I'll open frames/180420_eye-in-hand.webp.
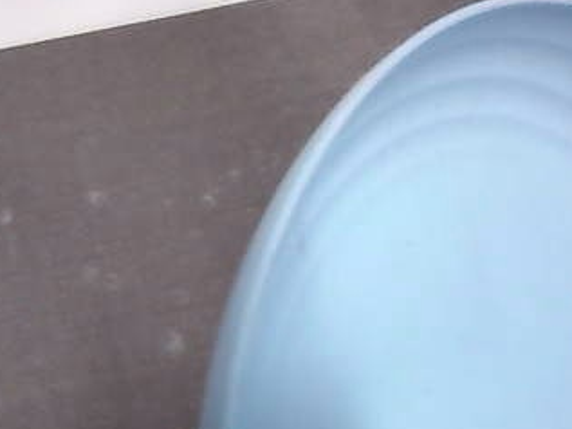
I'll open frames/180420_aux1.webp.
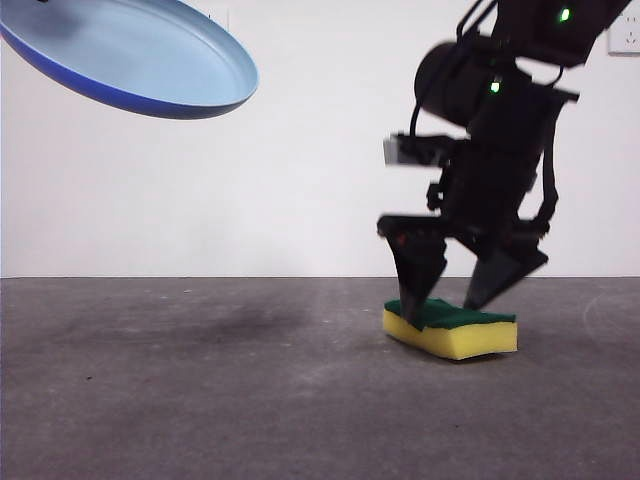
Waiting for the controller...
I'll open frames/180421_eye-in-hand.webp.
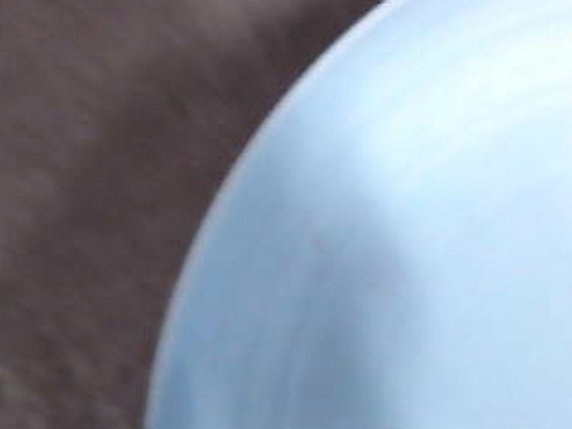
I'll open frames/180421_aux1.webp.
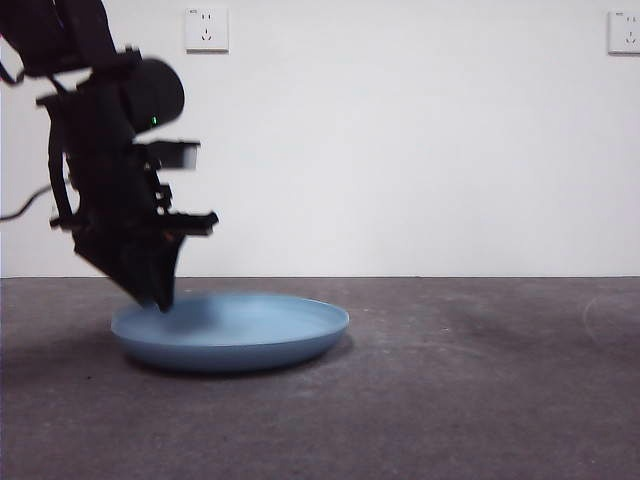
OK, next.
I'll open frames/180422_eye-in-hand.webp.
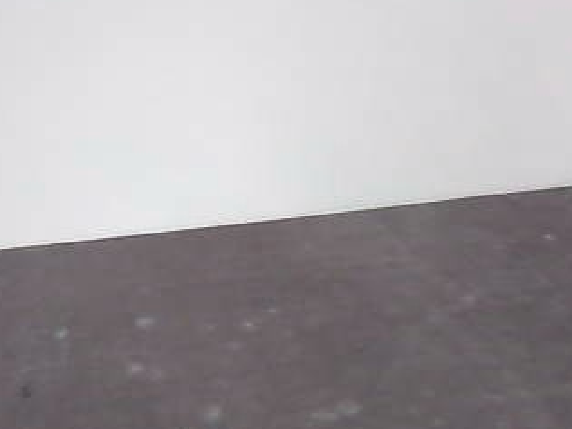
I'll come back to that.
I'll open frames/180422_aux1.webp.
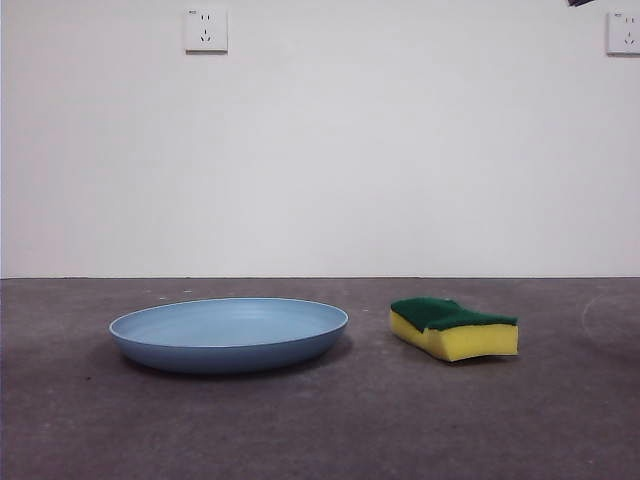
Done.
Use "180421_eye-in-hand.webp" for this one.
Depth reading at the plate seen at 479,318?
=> 0.179 m
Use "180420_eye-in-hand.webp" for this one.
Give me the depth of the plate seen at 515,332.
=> 0.192 m
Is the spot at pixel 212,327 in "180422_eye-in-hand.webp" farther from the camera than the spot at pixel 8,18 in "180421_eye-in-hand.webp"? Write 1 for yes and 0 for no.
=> 1
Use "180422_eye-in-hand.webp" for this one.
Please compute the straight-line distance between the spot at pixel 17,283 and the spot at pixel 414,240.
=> 0.381 m
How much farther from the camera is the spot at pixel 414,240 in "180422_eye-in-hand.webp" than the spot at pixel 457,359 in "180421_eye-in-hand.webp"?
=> 0.640 m
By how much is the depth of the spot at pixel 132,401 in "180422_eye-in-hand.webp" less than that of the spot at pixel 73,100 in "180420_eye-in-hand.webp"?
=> 0.150 m
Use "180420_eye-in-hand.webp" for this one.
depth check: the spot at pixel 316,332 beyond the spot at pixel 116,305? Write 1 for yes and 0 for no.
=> 0
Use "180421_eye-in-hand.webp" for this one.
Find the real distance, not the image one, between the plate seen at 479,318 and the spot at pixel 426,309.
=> 0.011 m
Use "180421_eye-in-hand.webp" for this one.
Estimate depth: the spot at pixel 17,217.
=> 0.182 m
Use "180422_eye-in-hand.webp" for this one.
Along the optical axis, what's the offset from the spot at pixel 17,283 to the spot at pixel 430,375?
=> -0.144 m
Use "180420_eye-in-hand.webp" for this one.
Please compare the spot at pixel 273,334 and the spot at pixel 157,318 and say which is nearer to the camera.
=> The spot at pixel 273,334
